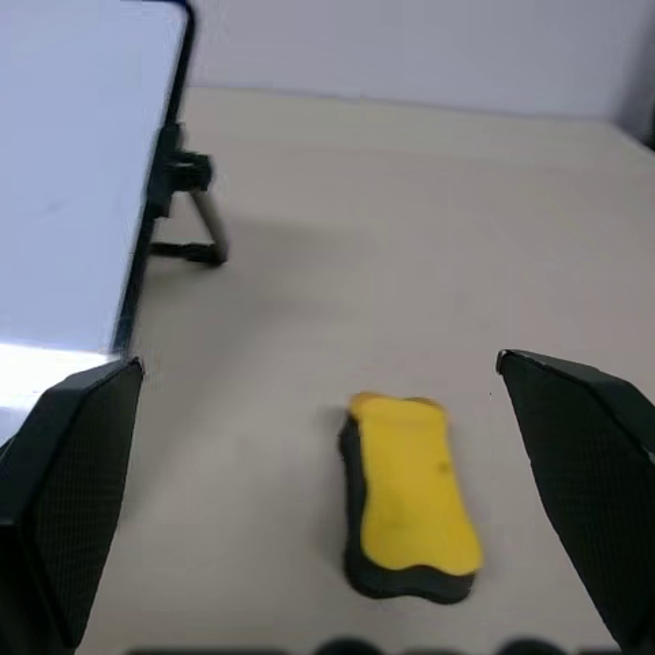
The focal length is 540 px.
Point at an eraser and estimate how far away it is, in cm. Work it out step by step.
Location: (411, 498)
Edge pixels: (407, 398), (414, 596)
Size in pixels = √((414 − 407)² + (596 − 398)²) = 198 px
True size ≈ 7.8 cm
Depth = focal length × true size ÷ size in pixels = 540 × 7.8 ÷ 198 = 21.3 cm
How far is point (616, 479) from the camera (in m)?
0.07
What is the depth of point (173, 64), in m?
0.22
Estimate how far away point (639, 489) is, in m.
0.07
